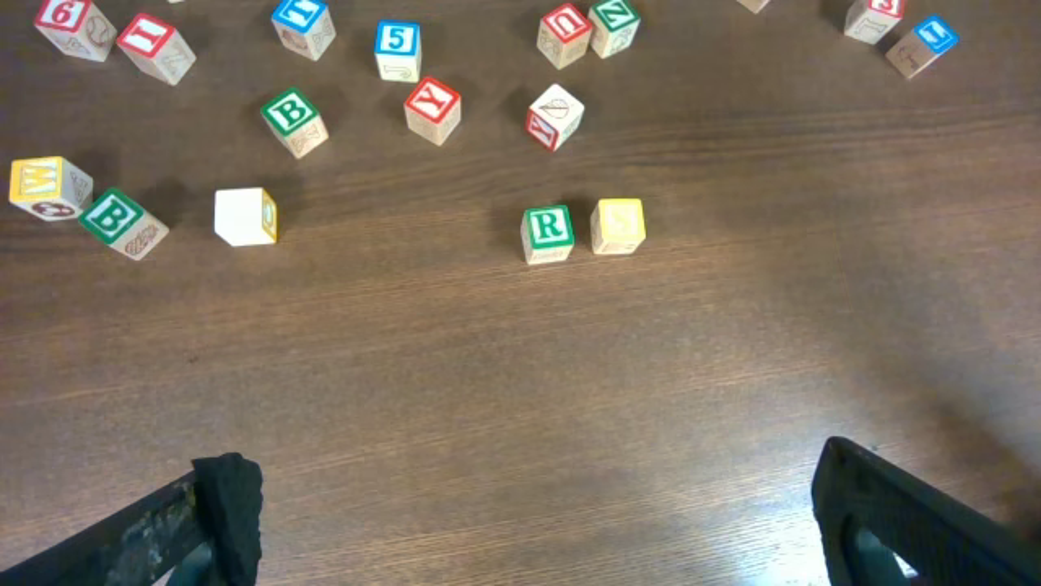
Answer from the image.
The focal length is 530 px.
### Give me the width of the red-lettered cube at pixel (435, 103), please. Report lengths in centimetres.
Roughly 3.9 cm.

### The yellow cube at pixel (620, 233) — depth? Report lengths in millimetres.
Roughly 362 mm.

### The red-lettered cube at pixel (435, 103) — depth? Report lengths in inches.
Somewhere near 14.9 in.

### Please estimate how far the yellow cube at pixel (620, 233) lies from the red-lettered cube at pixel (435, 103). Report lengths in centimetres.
Around 16.1 cm.

